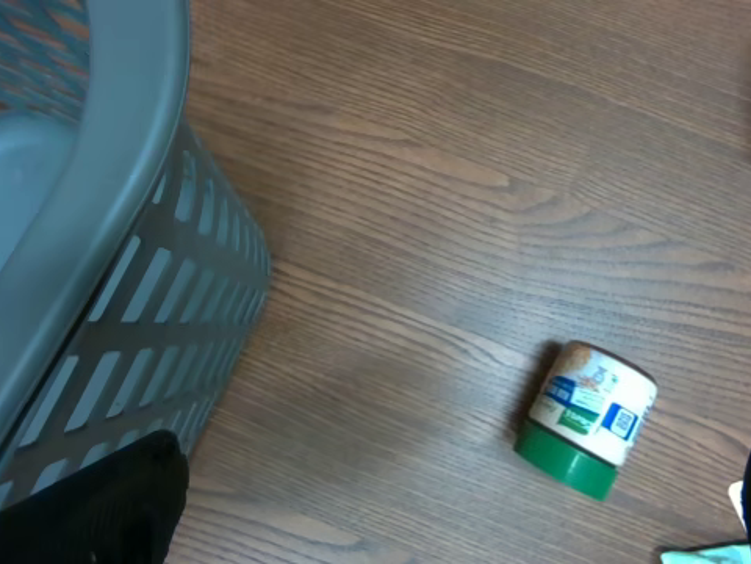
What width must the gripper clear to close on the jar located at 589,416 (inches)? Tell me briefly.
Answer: Probably around 2.5 in.
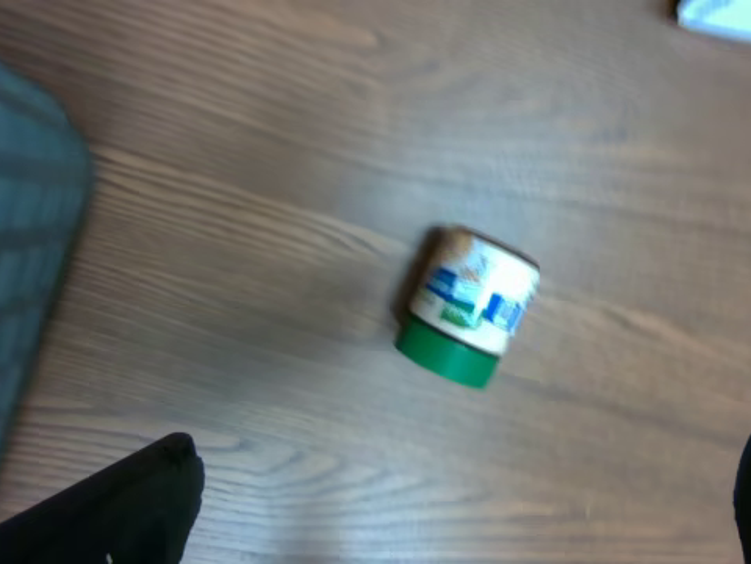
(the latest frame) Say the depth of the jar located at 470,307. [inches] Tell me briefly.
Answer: 11.5 in, roughly.
